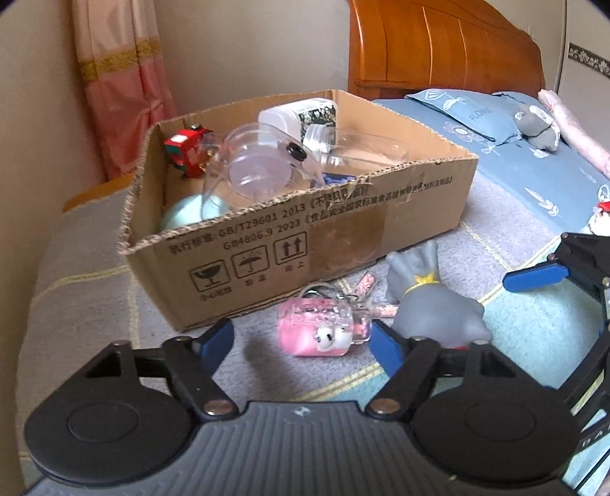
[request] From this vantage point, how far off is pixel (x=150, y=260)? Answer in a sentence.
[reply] The distance between the lens and pixel (x=150, y=260) is 12.5 centimetres.
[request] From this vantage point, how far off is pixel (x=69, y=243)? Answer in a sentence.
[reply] The distance between the lens and pixel (x=69, y=243) is 23.3 centimetres.
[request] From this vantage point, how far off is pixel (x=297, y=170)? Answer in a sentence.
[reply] The distance between the lens and pixel (x=297, y=170) is 16.1 centimetres.
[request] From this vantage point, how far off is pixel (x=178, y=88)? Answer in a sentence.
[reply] The distance between the lens and pixel (x=178, y=88) is 81.4 centimetres.
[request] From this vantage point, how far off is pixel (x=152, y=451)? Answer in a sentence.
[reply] The distance between the lens and pixel (x=152, y=451) is 3.9 centimetres.
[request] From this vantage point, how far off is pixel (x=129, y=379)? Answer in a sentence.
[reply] The distance between the lens and pixel (x=129, y=379) is 6.3 centimetres.
